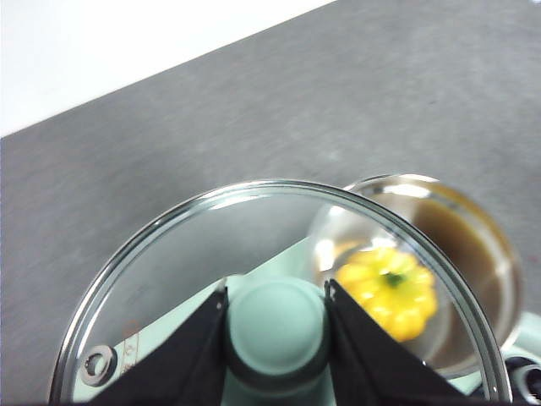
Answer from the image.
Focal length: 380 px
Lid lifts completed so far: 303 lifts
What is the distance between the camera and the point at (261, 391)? Looks like 3.6 inches.
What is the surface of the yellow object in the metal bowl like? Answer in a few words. Ridged and lumpy
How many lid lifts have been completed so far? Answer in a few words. 303 lifts
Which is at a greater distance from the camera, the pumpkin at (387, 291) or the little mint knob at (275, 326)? The pumpkin, it's more distant.
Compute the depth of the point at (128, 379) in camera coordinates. The point at (128, 379) sits about 2.9 inches away.
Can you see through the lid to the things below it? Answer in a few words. Yes, you can
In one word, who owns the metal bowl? Unknown
